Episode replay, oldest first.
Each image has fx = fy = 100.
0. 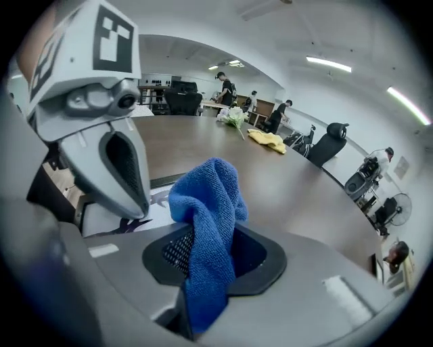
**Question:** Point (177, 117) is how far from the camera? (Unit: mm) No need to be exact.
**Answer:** 490 mm

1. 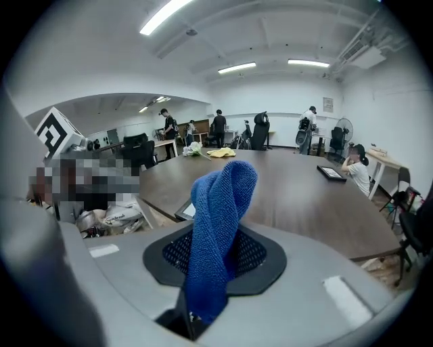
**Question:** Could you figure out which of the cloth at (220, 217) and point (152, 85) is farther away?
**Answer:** point (152, 85)

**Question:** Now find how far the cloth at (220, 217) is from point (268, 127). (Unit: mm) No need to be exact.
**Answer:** 1266 mm

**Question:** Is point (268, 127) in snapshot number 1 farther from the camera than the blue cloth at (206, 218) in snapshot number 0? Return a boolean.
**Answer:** true

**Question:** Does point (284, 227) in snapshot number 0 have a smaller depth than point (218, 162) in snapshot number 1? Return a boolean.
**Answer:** true

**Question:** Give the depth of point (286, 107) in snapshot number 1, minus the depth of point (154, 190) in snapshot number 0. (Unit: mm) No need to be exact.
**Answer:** 2975 mm

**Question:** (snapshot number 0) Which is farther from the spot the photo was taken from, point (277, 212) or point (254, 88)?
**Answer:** point (254, 88)

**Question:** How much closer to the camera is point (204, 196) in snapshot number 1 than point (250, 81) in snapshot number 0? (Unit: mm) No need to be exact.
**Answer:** 3963 mm

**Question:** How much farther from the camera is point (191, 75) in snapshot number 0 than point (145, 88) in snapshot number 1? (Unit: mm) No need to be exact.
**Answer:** 1843 mm

